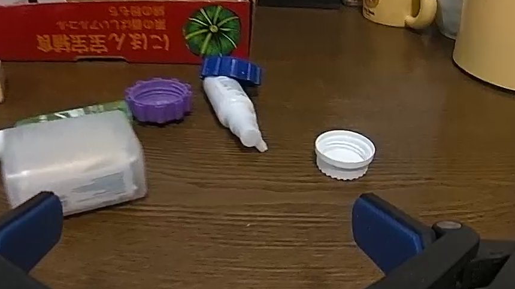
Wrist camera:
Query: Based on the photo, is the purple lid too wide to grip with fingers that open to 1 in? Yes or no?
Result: Yes
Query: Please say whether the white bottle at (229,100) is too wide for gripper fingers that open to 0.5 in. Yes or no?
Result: Yes
